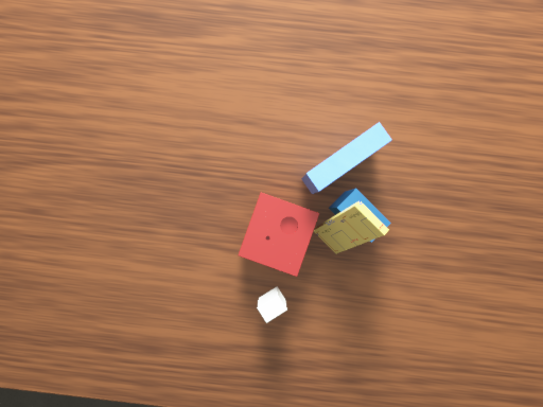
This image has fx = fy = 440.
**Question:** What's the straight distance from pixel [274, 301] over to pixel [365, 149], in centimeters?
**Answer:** 22.7 cm

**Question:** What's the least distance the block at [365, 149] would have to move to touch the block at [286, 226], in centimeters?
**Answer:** 2.5 cm

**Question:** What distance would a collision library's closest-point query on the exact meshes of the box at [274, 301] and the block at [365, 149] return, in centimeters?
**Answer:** 14.5 cm

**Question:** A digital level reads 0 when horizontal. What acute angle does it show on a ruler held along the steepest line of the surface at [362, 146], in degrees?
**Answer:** 0 deg

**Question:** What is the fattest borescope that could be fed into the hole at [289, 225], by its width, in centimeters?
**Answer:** 2.4 cm

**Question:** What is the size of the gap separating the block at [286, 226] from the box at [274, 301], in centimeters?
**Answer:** 2.9 cm

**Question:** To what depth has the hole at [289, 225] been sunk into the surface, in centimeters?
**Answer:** 0.6 cm

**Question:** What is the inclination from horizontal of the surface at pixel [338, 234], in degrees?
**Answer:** 71 deg

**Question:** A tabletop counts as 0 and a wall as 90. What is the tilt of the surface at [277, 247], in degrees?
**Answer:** 0 deg

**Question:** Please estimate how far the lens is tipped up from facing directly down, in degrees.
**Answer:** 1 deg

